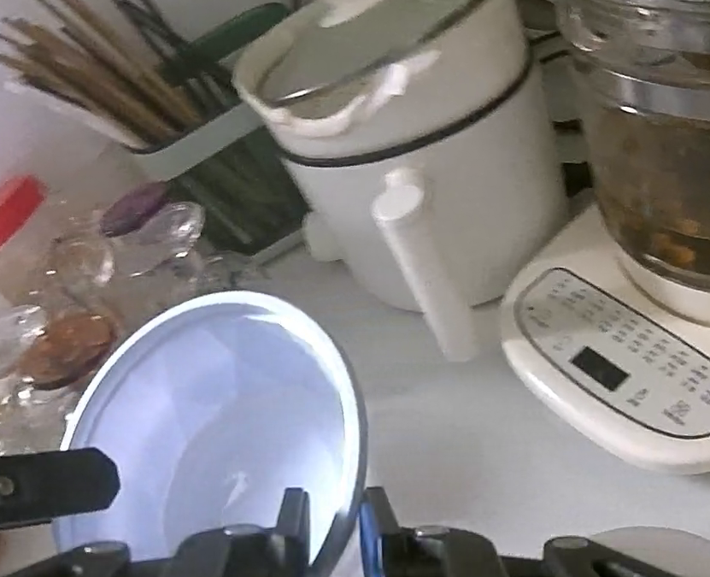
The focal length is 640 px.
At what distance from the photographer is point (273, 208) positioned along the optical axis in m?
0.51

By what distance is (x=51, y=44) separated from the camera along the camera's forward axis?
405 mm

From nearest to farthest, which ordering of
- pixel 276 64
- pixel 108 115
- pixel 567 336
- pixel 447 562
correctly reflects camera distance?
pixel 447 562, pixel 567 336, pixel 276 64, pixel 108 115

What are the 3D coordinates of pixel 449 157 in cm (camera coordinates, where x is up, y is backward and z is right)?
(6.8, -32.2, 4.9)

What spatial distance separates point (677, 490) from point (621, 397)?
2.20 inches

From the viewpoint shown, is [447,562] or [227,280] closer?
[447,562]

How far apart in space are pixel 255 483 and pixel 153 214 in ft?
0.88

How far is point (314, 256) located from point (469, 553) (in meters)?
0.39

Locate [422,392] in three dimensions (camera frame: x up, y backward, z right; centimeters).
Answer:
(-6.2, -37.5, 4.1)

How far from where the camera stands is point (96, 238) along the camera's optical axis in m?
0.41

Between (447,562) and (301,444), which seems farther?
(301,444)

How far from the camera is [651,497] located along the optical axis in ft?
0.89

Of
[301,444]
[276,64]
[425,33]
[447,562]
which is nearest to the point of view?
[447,562]

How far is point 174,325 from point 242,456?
4.4 centimetres

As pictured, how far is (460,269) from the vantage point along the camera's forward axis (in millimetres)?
357

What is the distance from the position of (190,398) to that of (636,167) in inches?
8.41

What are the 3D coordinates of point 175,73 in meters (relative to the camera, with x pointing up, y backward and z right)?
(0.174, -0.470, -0.140)

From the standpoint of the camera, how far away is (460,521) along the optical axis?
305 millimetres

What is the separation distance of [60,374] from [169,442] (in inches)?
5.80

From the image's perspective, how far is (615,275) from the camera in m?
0.33

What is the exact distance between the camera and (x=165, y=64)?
18.33 inches

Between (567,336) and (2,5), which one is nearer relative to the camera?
(567,336)

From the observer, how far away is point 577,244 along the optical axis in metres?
0.36
